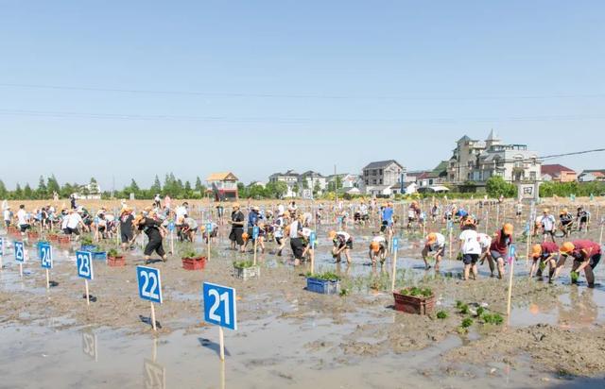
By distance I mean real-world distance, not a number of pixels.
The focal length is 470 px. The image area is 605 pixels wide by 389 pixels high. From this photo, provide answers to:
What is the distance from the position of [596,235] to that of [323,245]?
15.1 m

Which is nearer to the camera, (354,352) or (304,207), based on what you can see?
(354,352)

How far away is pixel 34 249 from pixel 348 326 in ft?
55.2

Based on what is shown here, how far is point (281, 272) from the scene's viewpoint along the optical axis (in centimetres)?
1388

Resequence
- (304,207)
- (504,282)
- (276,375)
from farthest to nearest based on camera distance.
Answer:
(304,207)
(504,282)
(276,375)

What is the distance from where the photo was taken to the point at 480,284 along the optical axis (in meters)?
12.0

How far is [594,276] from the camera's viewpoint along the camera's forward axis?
1285 cm

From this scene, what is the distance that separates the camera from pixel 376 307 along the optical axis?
32.5ft

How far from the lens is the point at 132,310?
962 centimetres

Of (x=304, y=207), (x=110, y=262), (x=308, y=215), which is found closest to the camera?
(x=110, y=262)

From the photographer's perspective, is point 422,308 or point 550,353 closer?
point 550,353

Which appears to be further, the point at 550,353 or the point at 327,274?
the point at 327,274

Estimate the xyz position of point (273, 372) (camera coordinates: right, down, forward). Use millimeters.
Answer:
(-402, 2482, 6520)

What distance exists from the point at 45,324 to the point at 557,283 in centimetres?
1199

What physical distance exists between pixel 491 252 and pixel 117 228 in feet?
51.5

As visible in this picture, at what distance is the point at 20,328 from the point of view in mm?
8602

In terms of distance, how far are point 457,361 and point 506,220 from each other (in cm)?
3228

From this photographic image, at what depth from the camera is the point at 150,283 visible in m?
8.10

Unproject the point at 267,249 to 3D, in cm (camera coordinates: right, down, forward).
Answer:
(-144, 232, 1959)

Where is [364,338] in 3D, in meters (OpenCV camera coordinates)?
(1.06, 2.46, 7.98)

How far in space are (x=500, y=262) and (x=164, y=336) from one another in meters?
9.17

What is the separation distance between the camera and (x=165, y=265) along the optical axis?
48.9ft

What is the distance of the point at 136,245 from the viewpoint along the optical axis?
67.0 feet
